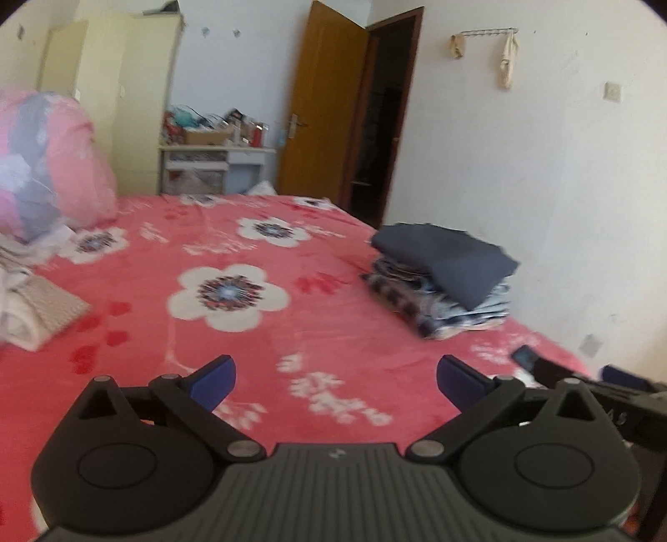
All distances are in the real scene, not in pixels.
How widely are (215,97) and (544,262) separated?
2588mm

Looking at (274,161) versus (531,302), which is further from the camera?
(274,161)

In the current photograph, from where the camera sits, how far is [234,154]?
81.73 inches

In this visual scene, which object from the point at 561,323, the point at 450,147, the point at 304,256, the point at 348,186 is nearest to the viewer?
the point at 304,256

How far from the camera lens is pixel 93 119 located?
1387 millimetres

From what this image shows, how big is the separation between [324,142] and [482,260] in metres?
2.31

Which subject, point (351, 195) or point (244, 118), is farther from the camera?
point (351, 195)

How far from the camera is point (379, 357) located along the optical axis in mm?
490

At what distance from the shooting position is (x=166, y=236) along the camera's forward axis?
788mm

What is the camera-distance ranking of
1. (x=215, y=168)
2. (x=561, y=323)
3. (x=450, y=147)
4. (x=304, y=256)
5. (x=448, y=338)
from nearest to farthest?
(x=448, y=338) < (x=304, y=256) < (x=561, y=323) < (x=450, y=147) < (x=215, y=168)

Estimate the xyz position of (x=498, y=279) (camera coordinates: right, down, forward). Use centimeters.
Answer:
(31.0, -1.0, 53.5)

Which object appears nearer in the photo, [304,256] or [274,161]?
[304,256]

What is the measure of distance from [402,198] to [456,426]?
7.159 ft

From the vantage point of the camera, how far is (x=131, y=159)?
1.69 metres

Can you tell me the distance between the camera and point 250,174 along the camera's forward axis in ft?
7.42

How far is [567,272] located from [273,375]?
51.98 inches

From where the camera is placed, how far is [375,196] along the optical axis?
326.2 centimetres

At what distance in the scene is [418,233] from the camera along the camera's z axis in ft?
1.91

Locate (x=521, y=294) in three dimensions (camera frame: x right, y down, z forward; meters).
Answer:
(0.911, 0.047, 1.331)

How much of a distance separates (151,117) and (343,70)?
1644 millimetres

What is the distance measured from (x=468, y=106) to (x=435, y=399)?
5.606ft

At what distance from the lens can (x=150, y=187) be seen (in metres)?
1.85

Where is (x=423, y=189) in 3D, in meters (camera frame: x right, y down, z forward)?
(0.569, -0.621, 1.902)
